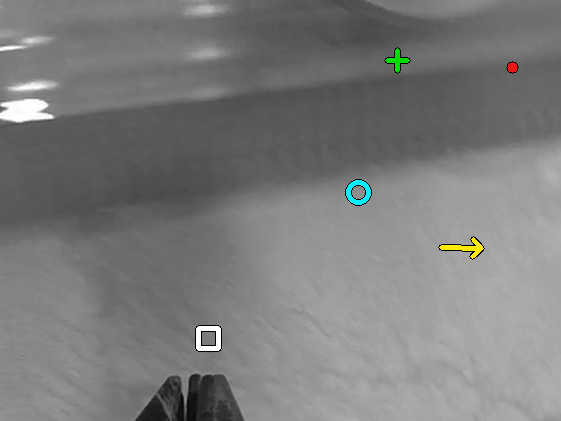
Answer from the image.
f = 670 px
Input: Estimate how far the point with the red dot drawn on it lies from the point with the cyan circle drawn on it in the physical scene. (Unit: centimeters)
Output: 4.7
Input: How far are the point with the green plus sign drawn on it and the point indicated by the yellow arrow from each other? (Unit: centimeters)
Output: 5.7
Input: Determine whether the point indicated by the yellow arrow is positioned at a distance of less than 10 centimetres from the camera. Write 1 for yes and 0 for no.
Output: 0
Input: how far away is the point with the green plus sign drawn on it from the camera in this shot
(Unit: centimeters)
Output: 17.7
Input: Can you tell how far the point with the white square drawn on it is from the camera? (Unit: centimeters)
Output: 16.6
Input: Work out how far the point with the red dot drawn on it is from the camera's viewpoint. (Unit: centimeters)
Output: 16.8
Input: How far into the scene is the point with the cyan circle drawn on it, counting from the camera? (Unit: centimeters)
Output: 17.7
